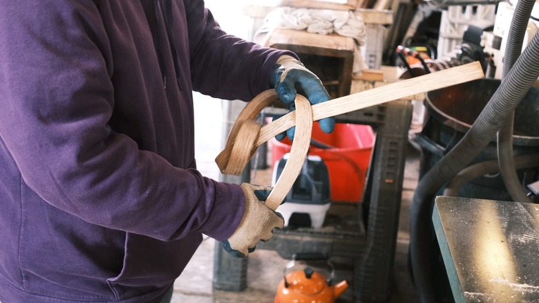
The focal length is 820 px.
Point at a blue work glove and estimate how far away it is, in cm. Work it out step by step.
Position in the image: (301, 84)
Edge pixels: (279, 57), (326, 133)
Size in the image = √((326 - 279)² + (133 - 57)²) = 89 px
True size ≈ 20.4 cm
Distance = focal length × true size / size in the image = 820 × 20.4 / 89 = 188.0 cm
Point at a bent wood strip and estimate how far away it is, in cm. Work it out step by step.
Position in the image: (334, 109)
Edge pixels: (215, 159), (479, 66)
Size in the image = √((479 - 215)² + (159 - 66)²) = 280 px
True size ≈ 59.3 cm
Distance = focal length × true size / size in the image = 820 × 59.3 / 280 = 173.7 cm
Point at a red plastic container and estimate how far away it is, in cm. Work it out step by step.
Position in the image: (339, 158)
Edge pixels: (273, 138), (367, 167)
Size in the image = √((367 - 273)² + (167 - 138)²) = 98 px
True size ≈ 37.7 cm
Distance = focal length × true size / size in the image = 820 × 37.7 / 98 = 315.4 cm
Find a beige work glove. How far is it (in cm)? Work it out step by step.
Position in the image: (253, 222)
Edge pixels: (239, 256), (268, 186)
Size in the image = √((268 - 239)² + (256 - 186)²) = 76 px
True size ≈ 16.1 cm
Distance = focal length × true size / size in the image = 820 × 16.1 / 76 = 173.7 cm
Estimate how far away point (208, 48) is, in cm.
199.3
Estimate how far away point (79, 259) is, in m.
1.685
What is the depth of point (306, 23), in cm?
243.2
